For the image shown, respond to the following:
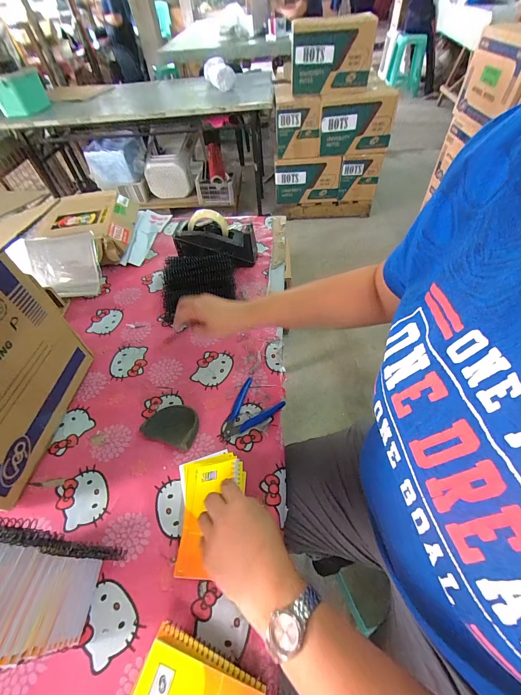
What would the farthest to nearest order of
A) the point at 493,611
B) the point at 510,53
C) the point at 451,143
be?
the point at 451,143 → the point at 510,53 → the point at 493,611

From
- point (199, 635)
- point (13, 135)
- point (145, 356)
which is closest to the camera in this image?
point (199, 635)

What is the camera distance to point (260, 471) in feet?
1.52

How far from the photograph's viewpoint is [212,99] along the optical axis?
1.83 metres

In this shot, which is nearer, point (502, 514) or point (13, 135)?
point (502, 514)

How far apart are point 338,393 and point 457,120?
4.541ft

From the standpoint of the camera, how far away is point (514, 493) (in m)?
0.18

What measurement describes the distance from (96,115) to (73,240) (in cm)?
149.7

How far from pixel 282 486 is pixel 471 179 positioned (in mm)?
431

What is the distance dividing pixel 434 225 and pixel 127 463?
1.720 feet

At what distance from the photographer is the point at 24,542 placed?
26.3cm

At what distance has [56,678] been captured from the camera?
339 millimetres

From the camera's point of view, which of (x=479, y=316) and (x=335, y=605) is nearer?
(x=479, y=316)

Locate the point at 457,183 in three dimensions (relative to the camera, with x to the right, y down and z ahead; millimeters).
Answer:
(154, -128, 231)

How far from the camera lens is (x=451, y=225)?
0.24 meters

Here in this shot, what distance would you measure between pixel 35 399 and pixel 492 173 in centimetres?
62.3

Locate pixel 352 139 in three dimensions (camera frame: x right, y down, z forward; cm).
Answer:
(56.3, -127.0, 180.5)

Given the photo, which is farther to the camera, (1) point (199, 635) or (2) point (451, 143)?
(2) point (451, 143)

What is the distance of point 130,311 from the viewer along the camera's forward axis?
69.5 cm

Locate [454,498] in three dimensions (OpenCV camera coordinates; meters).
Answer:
(0.136, 0.106, 0.208)

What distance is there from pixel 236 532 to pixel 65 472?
344mm

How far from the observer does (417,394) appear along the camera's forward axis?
0.826ft

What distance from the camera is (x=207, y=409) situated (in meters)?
0.53
